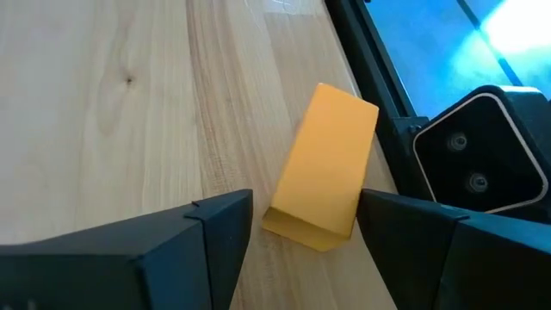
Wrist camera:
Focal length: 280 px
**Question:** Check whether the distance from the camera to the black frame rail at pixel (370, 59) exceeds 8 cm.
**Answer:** yes

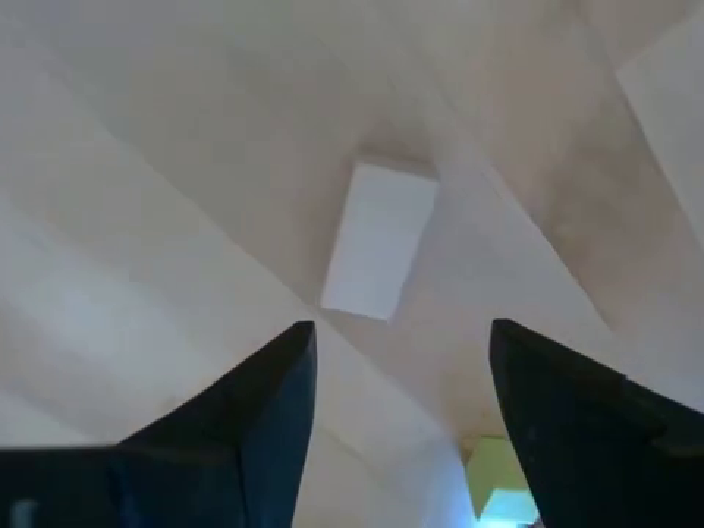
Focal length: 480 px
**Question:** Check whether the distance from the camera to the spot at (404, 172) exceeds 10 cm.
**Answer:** yes

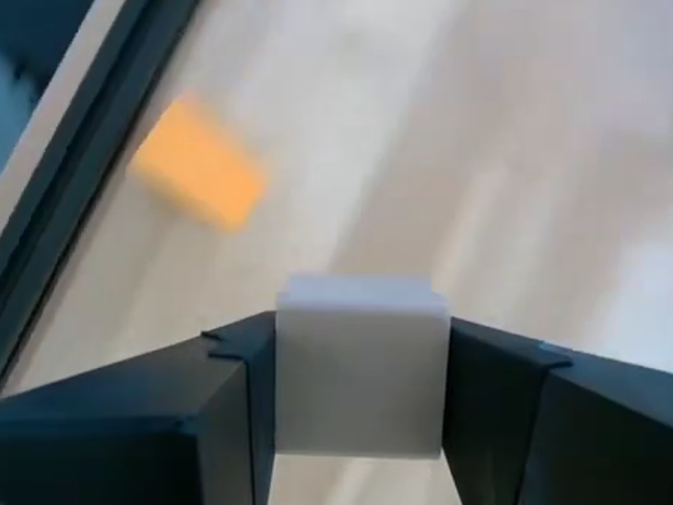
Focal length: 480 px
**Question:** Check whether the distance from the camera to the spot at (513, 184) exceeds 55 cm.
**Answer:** no

